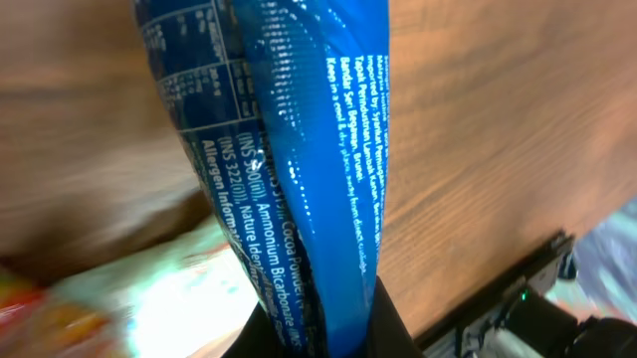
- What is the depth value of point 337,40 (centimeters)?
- Around 5.1 cm
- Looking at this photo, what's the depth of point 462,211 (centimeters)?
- Around 33.8 cm
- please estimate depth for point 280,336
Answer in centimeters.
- Around 6.2 cm
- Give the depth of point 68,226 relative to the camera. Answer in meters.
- Around 0.169 m
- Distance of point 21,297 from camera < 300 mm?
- Yes
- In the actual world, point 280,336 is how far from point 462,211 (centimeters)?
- Around 31.8 cm
